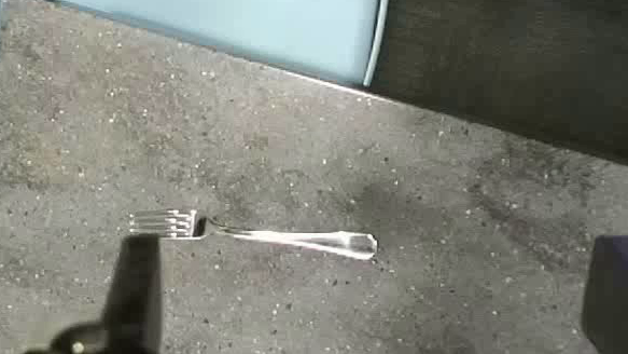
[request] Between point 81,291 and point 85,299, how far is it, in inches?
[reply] 0.3 in.
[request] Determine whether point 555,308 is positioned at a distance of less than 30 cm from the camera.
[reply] No.
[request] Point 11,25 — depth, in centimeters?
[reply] 62.5 cm.
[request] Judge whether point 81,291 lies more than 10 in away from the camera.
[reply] Yes.
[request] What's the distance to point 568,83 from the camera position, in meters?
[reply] 1.563 m.
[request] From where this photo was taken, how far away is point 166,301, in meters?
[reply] 0.663 m.
